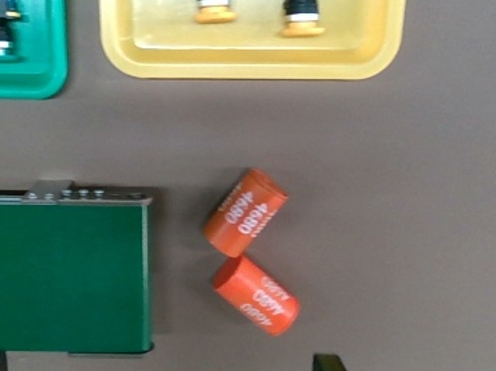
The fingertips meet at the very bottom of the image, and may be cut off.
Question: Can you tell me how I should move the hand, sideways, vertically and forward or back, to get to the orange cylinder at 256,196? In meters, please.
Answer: right: 0.068 meters, up: 0.004 meters, forward: 0.331 meters

